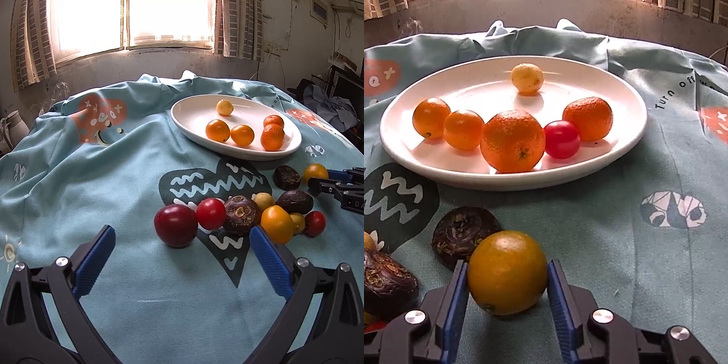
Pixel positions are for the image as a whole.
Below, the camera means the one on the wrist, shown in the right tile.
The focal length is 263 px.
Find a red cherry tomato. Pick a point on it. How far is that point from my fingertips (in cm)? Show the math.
Where the fingertips would meet: at (512, 273), depth: about 12.9 cm
Red cherry tomato: at (562, 139), depth: about 18.5 cm
Ahead = object depth - fingertip depth = 18.5 - 12.9 = 5.6 cm
Right of the fingertips: about 3.6 cm
Down from the fingertips: about -8.1 cm
Distance = sqrt(ahead^2 + right^2 + down^2) = sqrt(5.6^2 + 3.6^2 + (-8.1)^2) = 10.5 cm
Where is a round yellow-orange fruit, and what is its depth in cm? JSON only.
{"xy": [507, 273], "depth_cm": 10.6}
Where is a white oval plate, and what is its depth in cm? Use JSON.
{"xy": [471, 87], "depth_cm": 30.9}
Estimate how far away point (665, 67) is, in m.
0.29
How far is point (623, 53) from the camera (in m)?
0.30
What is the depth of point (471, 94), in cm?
29.9
